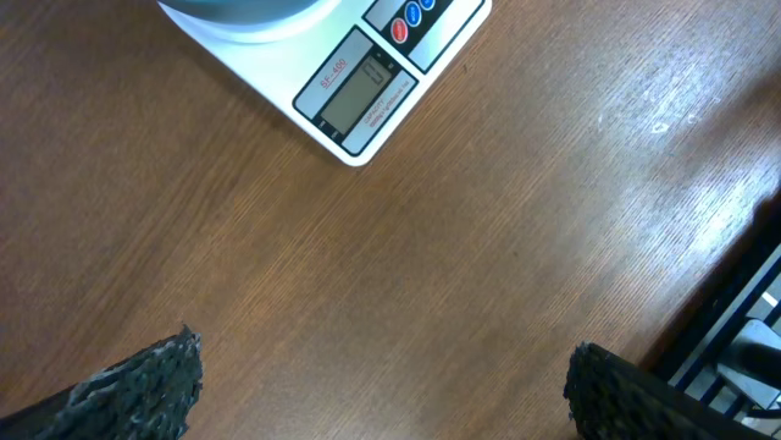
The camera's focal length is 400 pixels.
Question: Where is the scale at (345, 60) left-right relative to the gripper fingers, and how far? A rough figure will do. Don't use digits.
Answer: left three centimetres

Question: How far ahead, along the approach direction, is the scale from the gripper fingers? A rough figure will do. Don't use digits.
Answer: twenty-one centimetres

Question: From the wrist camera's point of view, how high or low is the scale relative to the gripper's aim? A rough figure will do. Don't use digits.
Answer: up five centimetres

